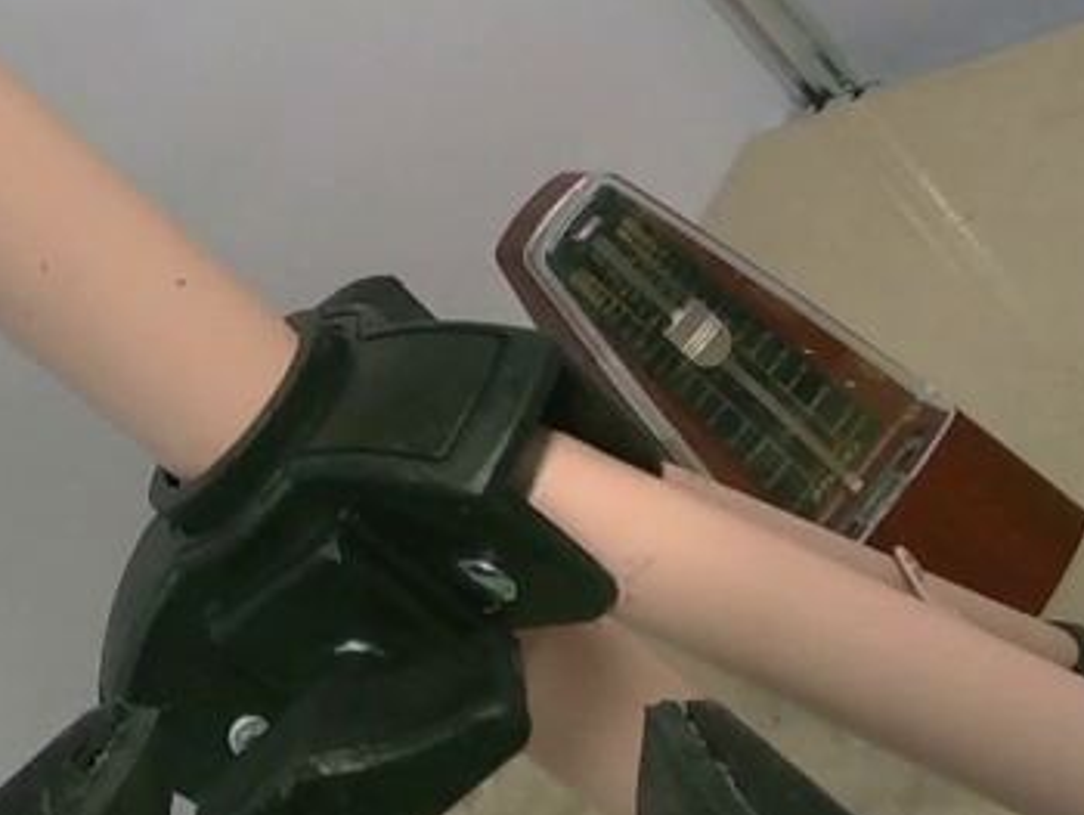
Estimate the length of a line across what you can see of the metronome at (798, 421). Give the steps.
Actual span ≈ 21.0 cm
Endpoints: (512, 223), (1052, 597)
Span in pixels = √((1052 - 512)² + (597 - 223)²) = 657 px
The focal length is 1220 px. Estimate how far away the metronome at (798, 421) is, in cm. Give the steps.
Depth = focal length · actual span / span in pixels = 1220 · 21.0 / 657 = 39.0 cm
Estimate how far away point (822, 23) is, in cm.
77.0
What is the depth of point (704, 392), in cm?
37.0
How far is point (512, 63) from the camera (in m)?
0.693
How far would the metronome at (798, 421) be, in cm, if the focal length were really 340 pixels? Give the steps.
Depth = focal length · actual span / span in pixels = 340 · 21.0 / 657 = 10.9 cm
